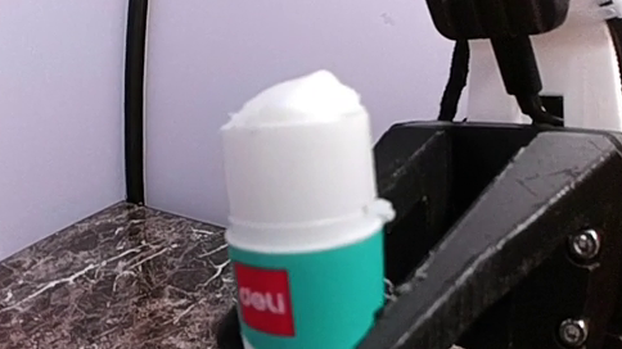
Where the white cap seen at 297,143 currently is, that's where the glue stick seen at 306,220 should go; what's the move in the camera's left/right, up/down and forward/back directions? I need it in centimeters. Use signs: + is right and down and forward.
-0.1, -0.9, -0.2
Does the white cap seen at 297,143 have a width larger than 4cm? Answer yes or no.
no
